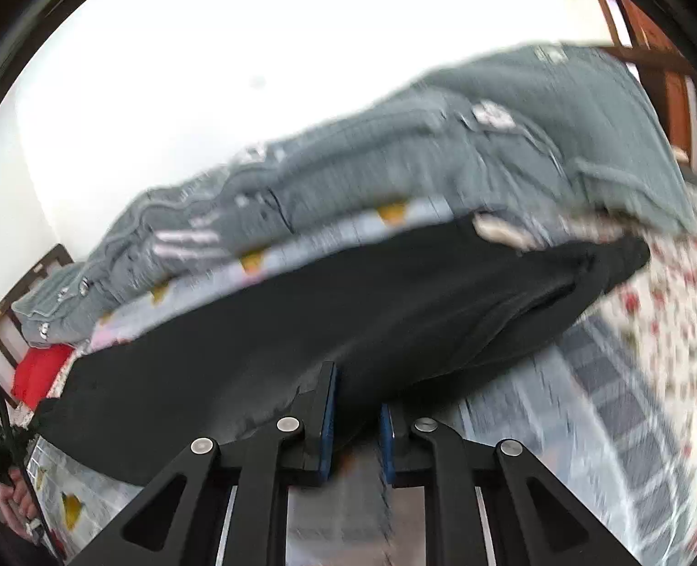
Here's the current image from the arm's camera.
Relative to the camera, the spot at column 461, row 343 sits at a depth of 120 mm.
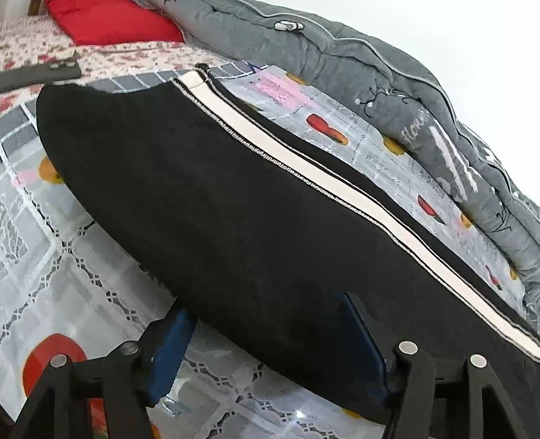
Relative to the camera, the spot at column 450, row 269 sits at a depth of 257 mm.
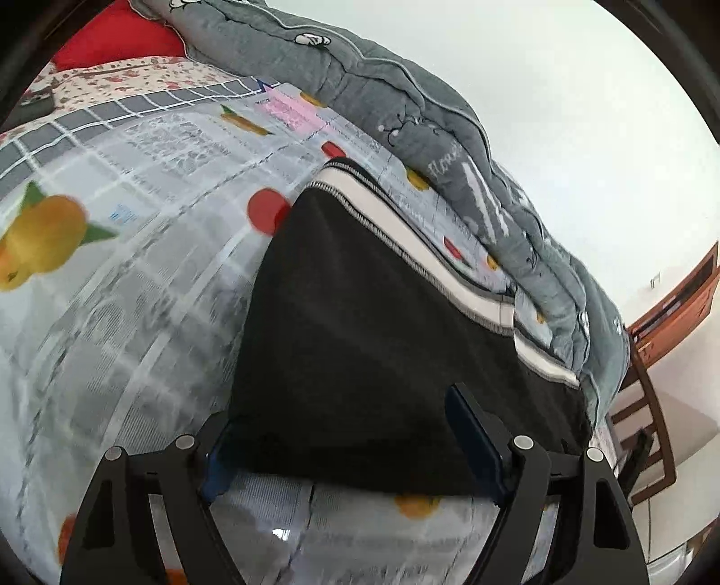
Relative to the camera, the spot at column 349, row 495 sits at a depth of 101 mm.
